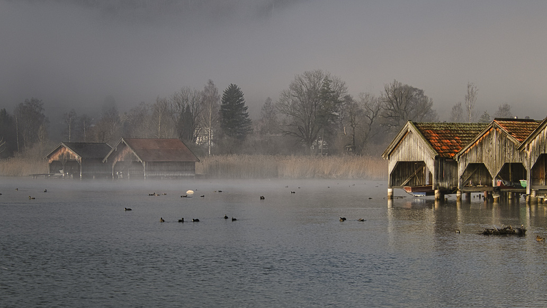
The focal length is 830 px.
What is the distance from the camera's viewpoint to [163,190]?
68970 millimetres

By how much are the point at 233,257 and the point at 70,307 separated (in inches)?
284

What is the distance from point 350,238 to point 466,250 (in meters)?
4.43

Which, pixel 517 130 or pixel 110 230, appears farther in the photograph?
pixel 517 130

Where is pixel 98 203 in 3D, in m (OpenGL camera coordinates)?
(-10.02, -2.83, -47.38)

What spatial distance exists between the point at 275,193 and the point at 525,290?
45.3 metres

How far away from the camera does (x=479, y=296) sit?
1431 cm

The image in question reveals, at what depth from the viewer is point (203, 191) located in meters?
66.4

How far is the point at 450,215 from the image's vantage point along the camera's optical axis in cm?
3671

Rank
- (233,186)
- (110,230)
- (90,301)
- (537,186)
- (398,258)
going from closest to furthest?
(90,301), (398,258), (110,230), (537,186), (233,186)

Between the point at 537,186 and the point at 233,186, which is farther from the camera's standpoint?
the point at 233,186

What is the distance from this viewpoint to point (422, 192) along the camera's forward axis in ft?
168

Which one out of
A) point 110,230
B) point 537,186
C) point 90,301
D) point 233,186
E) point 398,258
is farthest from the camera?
point 233,186

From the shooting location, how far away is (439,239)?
24820mm

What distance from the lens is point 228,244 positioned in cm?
2360

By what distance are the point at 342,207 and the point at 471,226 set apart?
12.9 meters

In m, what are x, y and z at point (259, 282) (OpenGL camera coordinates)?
(-0.28, -2.54, -16.24)

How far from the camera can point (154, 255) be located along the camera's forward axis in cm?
2095

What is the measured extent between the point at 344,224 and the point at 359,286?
14.9 meters

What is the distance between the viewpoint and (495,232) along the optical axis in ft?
86.3

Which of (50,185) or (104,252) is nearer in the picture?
(104,252)

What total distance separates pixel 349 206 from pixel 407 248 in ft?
68.7

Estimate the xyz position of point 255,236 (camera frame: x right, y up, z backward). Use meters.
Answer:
(-0.57, -2.61, -26.20)
